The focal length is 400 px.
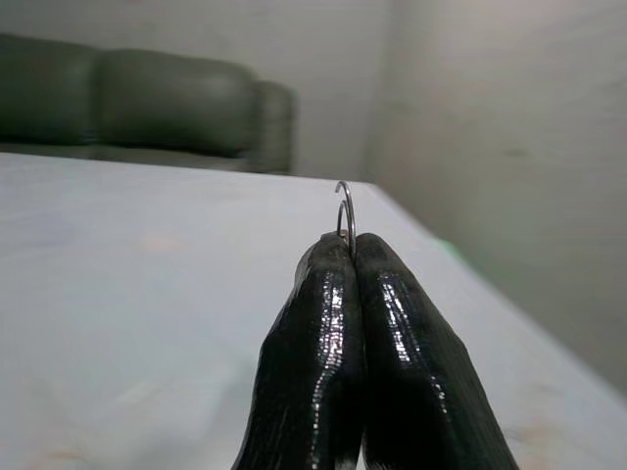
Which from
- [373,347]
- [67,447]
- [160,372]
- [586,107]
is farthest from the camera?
[586,107]

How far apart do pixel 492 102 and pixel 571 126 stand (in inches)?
7.41

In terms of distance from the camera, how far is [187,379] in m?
0.257

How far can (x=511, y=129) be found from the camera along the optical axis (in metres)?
0.854

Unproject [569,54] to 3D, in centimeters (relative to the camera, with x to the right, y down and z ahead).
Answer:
(50.1, -33.8, 78.3)

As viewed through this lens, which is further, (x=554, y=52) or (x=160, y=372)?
(x=554, y=52)

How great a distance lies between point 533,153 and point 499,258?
22.7 cm

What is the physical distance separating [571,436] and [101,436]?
0.274m

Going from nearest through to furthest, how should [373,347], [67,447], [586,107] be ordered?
[373,347] < [67,447] < [586,107]

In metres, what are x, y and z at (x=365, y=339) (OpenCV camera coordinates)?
(0.009, 0.018, 0.066)

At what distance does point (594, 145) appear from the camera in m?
0.766

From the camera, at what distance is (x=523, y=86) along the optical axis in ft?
2.738

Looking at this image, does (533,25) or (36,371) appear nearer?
(36,371)

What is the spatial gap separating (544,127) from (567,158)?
7.5 cm

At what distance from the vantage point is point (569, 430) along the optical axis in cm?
25.2

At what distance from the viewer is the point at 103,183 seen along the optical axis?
0.829m

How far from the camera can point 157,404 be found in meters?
0.235

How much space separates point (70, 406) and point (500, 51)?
39.47 inches

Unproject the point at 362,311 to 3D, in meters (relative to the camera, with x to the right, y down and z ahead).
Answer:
(0.009, 0.015, 0.070)

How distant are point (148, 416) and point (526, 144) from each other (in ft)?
2.773

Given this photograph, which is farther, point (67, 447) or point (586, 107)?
point (586, 107)

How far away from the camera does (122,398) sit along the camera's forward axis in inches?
9.32

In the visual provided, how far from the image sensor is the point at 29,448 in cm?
19.9
